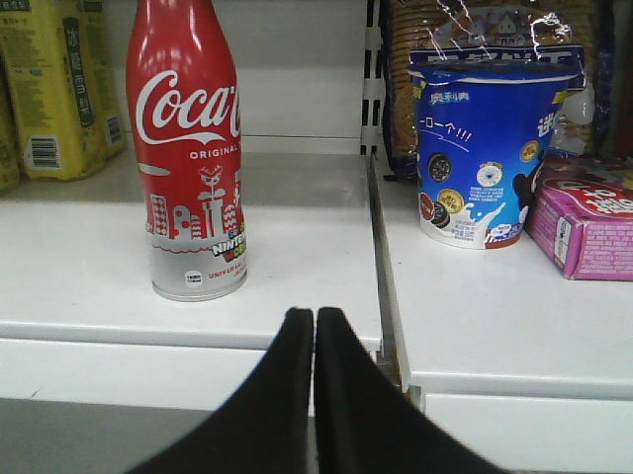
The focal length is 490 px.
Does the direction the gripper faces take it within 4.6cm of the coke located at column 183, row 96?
no
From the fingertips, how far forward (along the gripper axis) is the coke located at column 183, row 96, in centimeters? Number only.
11.9
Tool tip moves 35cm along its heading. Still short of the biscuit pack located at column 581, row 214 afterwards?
no
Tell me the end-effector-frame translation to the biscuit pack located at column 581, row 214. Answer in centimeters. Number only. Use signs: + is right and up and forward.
+14.8, -2.3, +15.1
